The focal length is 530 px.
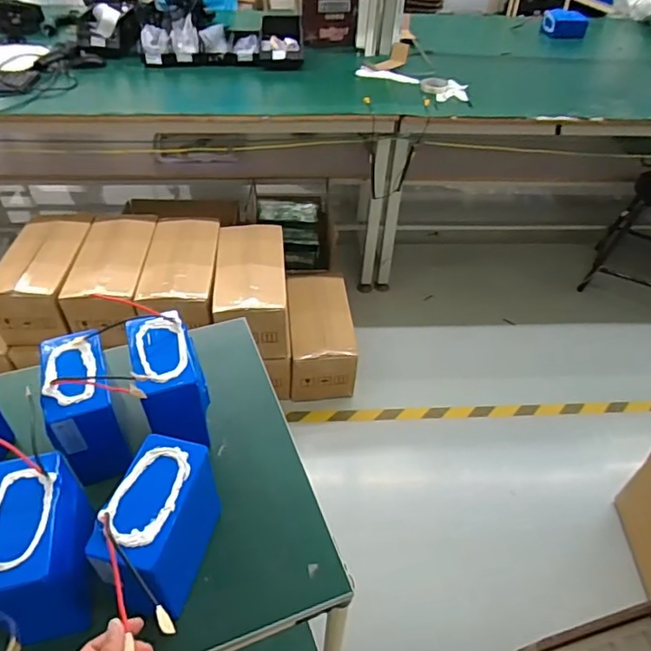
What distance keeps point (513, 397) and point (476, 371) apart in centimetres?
18.0

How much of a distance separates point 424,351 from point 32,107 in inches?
59.25

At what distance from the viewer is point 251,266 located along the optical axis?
1.517 meters

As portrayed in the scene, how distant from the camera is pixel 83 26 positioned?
5.905 ft

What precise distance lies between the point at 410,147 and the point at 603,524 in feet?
3.969

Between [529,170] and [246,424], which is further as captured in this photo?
[529,170]

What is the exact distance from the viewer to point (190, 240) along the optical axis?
159.3 cm

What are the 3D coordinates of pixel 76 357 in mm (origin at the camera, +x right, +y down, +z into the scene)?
(-318, 40, 672)

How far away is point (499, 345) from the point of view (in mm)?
2012

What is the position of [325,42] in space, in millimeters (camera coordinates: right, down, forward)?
(-2, -1044, 1938)

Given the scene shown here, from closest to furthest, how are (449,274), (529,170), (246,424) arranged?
(246,424), (529,170), (449,274)

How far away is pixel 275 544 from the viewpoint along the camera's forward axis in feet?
2.149

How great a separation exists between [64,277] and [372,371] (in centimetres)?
106.6

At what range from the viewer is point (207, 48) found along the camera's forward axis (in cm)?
175.1

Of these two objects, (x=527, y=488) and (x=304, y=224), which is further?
(x=304, y=224)

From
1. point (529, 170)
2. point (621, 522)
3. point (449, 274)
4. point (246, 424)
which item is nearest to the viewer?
point (246, 424)

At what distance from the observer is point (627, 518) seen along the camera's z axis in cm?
136.1

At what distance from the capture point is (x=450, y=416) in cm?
164.6

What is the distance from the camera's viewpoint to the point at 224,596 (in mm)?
613

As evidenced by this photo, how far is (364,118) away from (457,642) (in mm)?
1518

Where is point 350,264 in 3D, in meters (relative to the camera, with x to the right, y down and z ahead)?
(0.100, -0.246, 2.118)

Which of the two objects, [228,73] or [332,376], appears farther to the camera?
[228,73]

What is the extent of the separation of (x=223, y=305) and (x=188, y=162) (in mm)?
823
